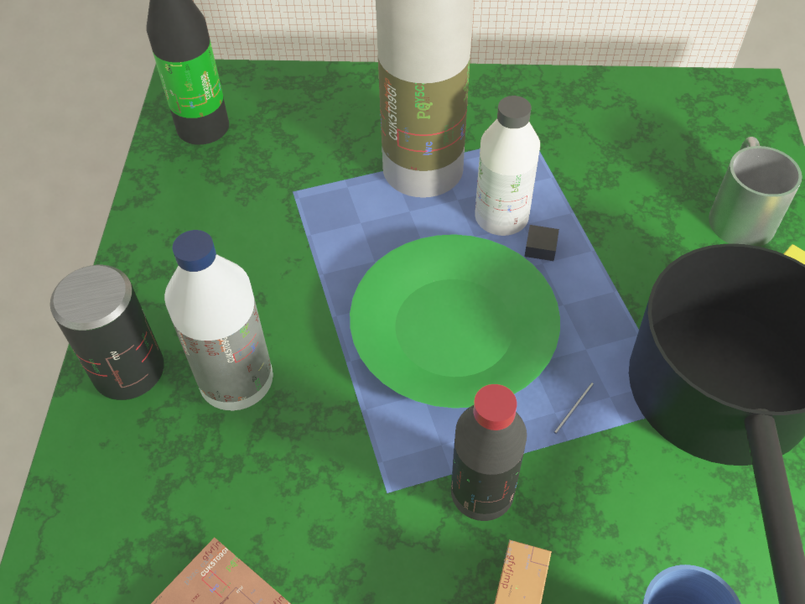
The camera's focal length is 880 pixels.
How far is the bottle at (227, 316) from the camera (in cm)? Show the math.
Actual size ~ 6.6 cm
Edge pixels: (176, 330), (257, 308)
Size in pixels = sqrt((257 - 176)**2 + (330 - 308)**2) = 84 px
Depth = focal length * actual size / size in pixels = 880 * 6.6 / 84 = 69.1 cm
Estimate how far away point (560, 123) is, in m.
1.001
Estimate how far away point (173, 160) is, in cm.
97.6
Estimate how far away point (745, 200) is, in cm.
84.6
